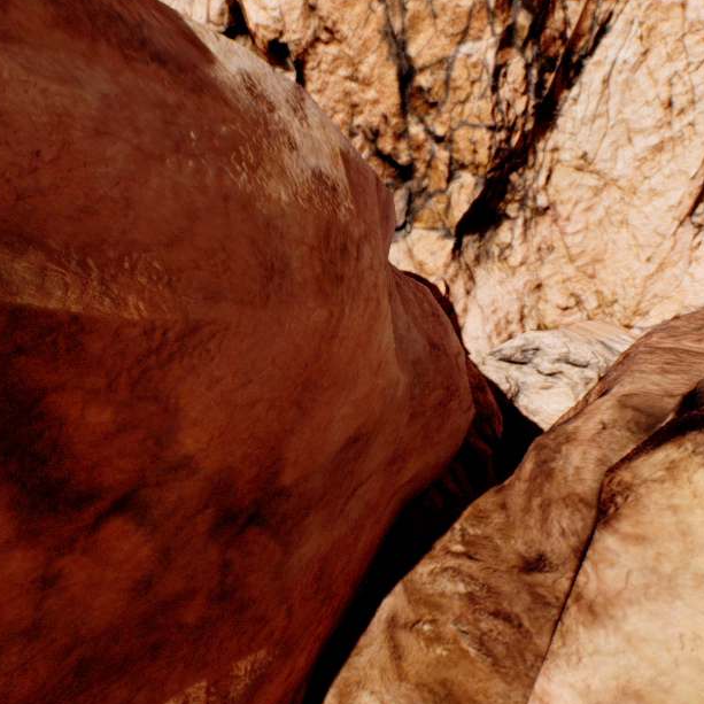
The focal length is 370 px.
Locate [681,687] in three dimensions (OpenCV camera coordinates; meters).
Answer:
(2.04, 2.07, 2.24)

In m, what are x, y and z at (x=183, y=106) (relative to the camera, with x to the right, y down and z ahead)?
(-0.91, -1.32, 1.99)

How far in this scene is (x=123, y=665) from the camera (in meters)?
2.81

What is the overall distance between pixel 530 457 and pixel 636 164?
22.1 meters

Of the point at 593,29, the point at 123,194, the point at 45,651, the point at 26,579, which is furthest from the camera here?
the point at 593,29

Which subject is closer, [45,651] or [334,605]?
[45,651]

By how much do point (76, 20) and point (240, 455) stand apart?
101 inches

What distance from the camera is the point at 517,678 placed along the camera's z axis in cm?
424

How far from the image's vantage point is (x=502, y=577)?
537 cm

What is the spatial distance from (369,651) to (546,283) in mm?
21673

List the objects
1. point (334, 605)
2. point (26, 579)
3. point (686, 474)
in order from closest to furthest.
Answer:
point (26, 579), point (686, 474), point (334, 605)

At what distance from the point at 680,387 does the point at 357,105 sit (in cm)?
1973

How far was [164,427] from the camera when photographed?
6.92 ft

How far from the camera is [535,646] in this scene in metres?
4.44

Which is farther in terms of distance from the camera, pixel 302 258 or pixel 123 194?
pixel 302 258

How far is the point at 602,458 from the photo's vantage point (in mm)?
5952

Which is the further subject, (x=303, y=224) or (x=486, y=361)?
(x=486, y=361)

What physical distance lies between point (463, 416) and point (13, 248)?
7.11 m

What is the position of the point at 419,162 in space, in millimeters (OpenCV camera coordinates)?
(3744, -10413, 20125)

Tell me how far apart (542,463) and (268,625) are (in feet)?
17.1

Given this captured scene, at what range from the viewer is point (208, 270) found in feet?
6.53

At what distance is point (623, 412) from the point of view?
6.68m

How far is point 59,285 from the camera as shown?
1.44 meters
